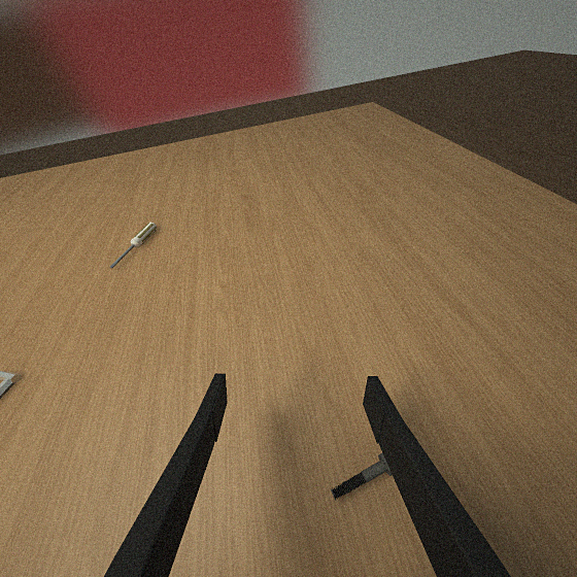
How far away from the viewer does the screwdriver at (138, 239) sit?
About 13.6 in

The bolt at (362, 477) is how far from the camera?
About 5.8 in

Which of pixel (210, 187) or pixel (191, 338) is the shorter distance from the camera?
Pixel (191, 338)

